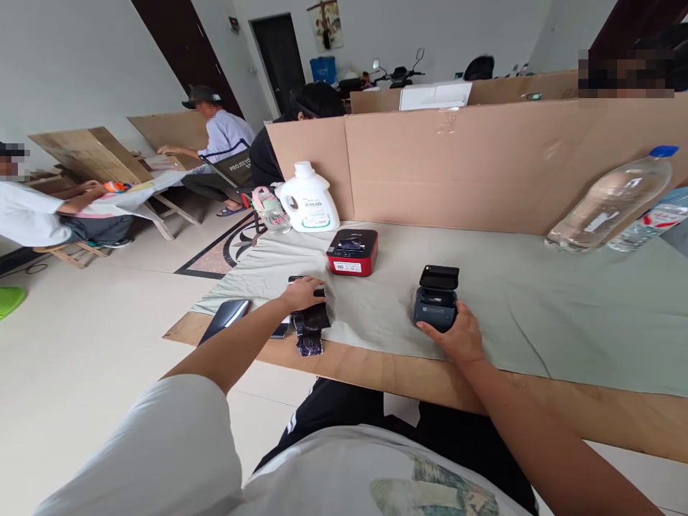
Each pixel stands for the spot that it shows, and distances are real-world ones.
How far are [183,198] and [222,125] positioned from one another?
0.823 meters

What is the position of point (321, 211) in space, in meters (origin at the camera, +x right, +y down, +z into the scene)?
(-0.075, -0.203, 0.758)

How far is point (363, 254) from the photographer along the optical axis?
57.1 centimetres

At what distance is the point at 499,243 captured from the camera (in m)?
0.693

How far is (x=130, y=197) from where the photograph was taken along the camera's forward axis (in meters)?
1.491

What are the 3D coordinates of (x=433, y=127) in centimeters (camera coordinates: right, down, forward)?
(21.7, -41.7, 55.0)

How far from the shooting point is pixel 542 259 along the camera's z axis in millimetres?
613

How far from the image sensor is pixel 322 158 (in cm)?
70.0

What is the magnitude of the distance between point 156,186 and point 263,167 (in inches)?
38.00

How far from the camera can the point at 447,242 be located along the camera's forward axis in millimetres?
727

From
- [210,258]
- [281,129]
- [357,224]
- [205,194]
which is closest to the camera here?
[281,129]

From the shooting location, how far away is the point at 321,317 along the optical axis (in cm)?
50.3

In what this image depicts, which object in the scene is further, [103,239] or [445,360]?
[103,239]

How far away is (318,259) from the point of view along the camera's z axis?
2.319 feet

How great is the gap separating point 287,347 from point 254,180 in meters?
1.303

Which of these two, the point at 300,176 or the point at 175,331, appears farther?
the point at 300,176

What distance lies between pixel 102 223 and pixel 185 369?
2148 mm

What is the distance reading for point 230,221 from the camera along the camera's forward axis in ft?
6.831

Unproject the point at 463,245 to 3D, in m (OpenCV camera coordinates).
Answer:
(0.378, -0.050, 0.704)

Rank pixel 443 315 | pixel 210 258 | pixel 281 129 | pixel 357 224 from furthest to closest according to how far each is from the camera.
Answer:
pixel 210 258 > pixel 357 224 > pixel 281 129 > pixel 443 315

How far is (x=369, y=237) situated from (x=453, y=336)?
359 mm

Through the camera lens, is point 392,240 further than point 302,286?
Yes

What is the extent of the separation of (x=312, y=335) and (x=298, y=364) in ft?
0.237
